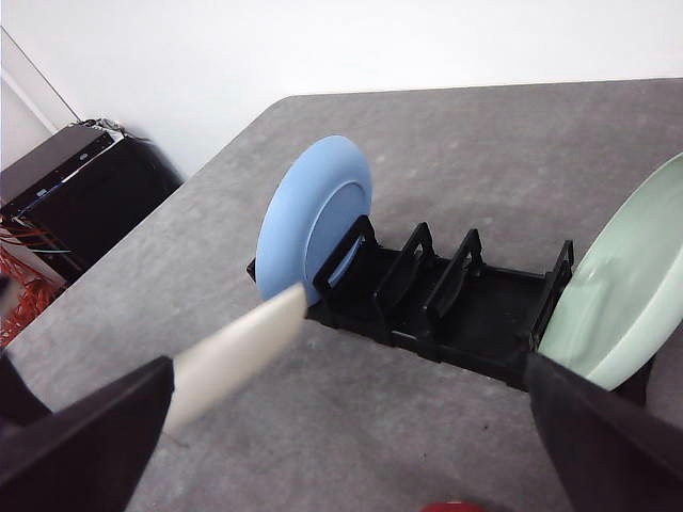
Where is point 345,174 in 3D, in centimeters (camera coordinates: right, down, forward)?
(-0.6, -8.1, 48.5)

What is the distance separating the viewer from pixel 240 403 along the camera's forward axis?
1.712 feet

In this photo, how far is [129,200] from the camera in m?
1.755

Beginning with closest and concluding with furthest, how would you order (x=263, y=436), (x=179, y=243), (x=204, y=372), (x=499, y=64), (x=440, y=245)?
(x=204, y=372)
(x=263, y=436)
(x=440, y=245)
(x=499, y=64)
(x=179, y=243)

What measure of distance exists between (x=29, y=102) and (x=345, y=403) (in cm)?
226.3

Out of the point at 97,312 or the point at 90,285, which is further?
the point at 90,285

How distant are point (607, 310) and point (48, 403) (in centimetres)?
69.0

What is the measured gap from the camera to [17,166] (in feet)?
5.917

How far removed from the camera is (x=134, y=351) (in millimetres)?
665

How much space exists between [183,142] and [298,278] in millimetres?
1298

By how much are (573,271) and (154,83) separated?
1.331m

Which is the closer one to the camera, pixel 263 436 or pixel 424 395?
pixel 424 395

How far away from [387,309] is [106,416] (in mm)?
397

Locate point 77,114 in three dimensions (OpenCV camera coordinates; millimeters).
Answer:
(-1097, -562, 1947)

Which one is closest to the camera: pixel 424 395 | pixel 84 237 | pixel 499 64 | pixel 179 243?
pixel 424 395

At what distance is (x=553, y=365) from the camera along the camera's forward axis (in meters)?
0.111

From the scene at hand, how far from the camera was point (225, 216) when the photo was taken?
83.4cm

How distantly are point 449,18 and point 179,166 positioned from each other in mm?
1275

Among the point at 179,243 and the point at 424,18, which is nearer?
the point at 424,18

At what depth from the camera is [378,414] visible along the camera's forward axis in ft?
1.478

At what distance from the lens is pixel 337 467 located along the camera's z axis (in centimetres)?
42.8

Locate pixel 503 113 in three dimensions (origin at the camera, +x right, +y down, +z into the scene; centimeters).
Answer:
(22.7, -21.1, 72.3)

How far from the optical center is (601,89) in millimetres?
671
